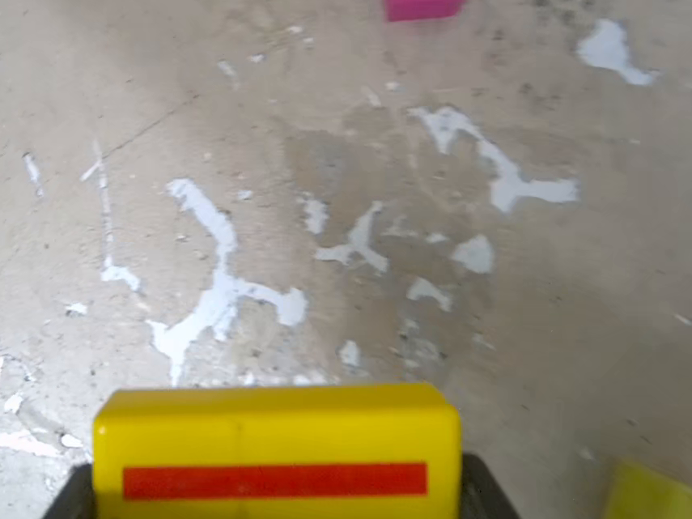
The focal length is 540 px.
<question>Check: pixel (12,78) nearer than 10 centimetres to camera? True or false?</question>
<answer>false</answer>
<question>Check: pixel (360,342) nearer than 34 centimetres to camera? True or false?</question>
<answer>true</answer>
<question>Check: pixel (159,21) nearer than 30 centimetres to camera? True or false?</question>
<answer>true</answer>
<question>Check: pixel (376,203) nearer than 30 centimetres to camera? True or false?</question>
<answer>true</answer>
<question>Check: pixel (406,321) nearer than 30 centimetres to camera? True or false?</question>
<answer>true</answer>
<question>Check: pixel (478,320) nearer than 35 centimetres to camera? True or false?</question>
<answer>true</answer>
